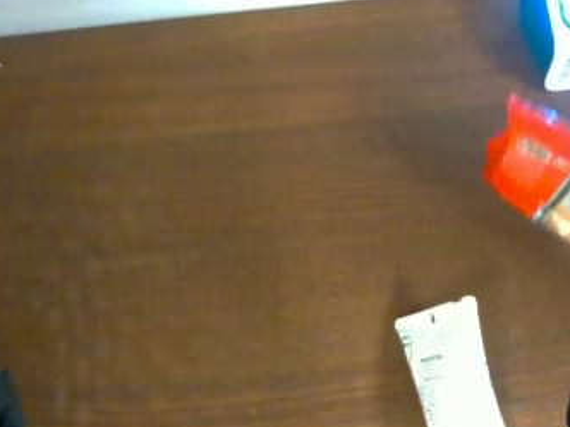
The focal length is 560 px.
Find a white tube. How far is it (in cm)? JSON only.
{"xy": [440, 330], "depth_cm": 44.1}
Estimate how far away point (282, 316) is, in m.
0.48
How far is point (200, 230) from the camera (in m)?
0.51
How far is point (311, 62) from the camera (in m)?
0.58
